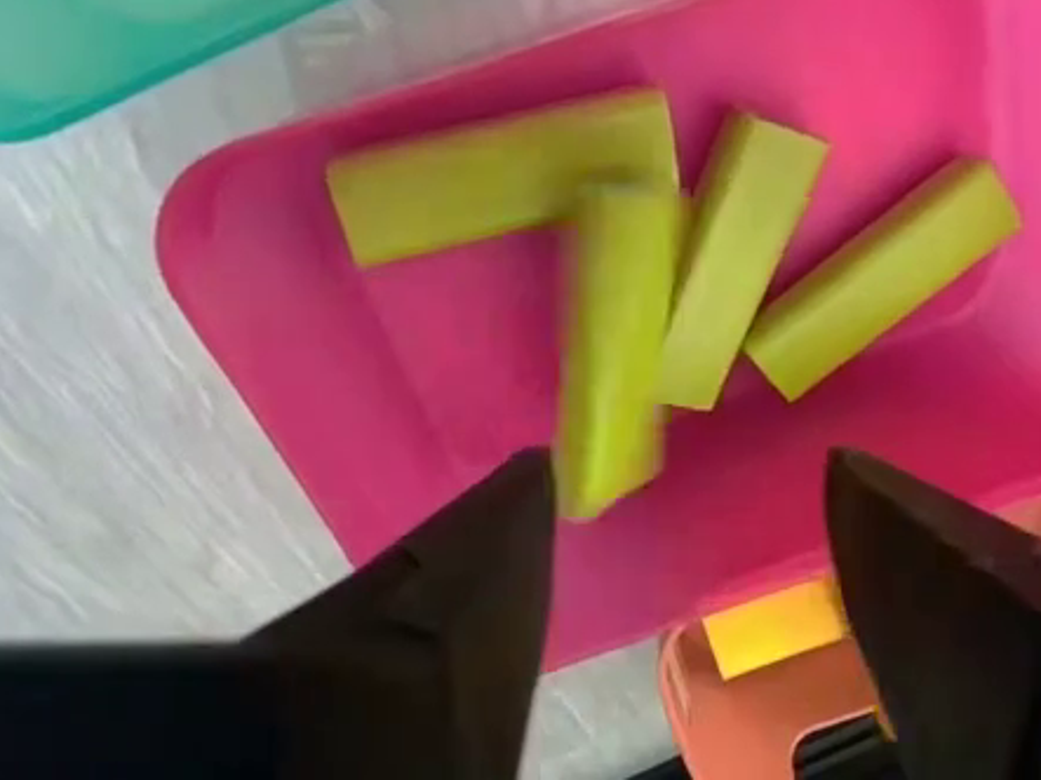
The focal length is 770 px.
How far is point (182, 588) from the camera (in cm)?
23.1
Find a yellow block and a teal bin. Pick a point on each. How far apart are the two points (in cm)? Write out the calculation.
Yellow block: pixel (440, 191), depth ≈ 16.8 cm
Teal bin: pixel (29, 27), depth ≈ 15.7 cm
Difference across the image ≈ 8.9 cm
Depth difference = 16.8 - 15.7 = 1.1 cm
Straight-line distance = √(difference across the image² + depth difference²) = √(8.9² + 1.1²) = 9.0 cm
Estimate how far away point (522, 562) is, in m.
0.082
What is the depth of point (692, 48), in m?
0.179
